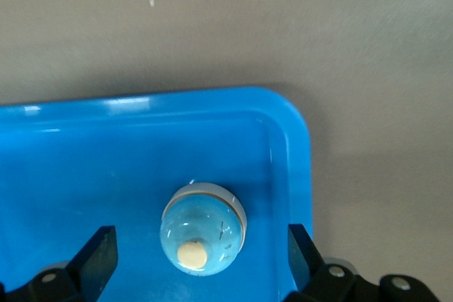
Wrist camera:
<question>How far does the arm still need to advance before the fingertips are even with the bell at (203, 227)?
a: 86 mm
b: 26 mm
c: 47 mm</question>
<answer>b: 26 mm</answer>
